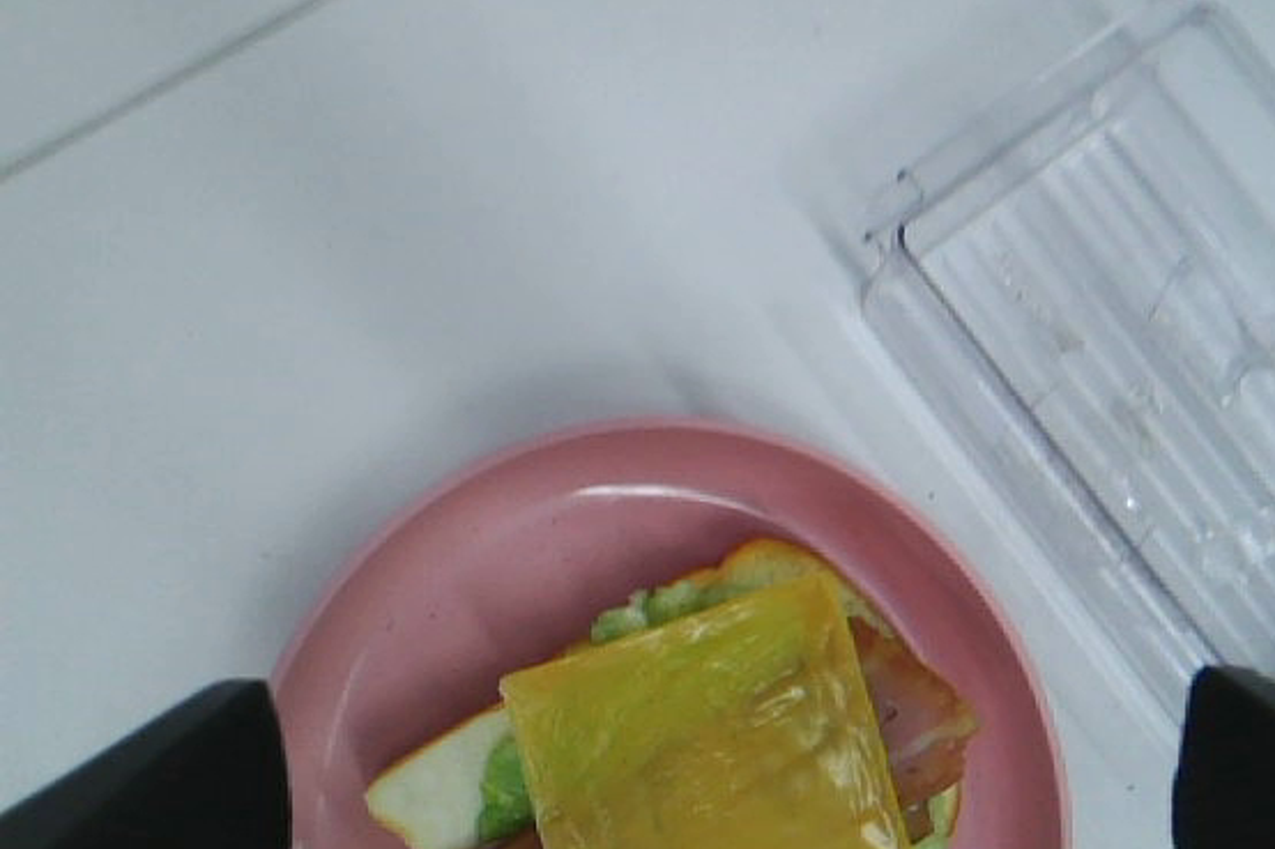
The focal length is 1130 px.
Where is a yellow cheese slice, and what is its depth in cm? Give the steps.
Position in the image: (703, 753)
Edges: (544, 845), (880, 740)
Size in the image = sqrt((880 - 544)**2 + (845 - 740)**2) = 352 px
Actual size ~ 8.8 cm
Distance = focal length * actual size / size in the image = 1130 * 8.8 / 352 = 28.2 cm
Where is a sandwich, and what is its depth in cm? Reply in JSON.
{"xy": [677, 845], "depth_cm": 28.2}
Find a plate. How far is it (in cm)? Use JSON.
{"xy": [498, 569], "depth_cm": 31.4}
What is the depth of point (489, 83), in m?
0.344
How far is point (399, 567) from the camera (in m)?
0.296
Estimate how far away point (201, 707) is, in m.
0.108
